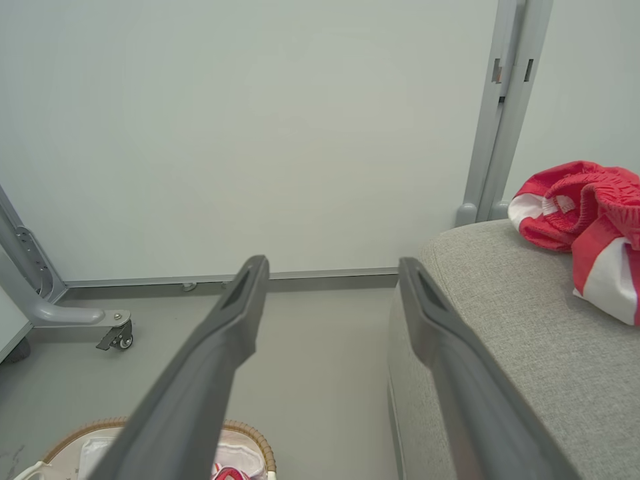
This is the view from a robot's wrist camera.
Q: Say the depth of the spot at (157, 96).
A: Approximately 55.8 centimetres.
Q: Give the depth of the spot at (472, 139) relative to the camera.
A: 59.6 centimetres, roughly.
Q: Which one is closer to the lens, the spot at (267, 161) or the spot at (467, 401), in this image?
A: The spot at (467, 401) is closer to the camera.
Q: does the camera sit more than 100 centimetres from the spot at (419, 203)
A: No.
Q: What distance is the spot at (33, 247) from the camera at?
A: About 71.6 centimetres.
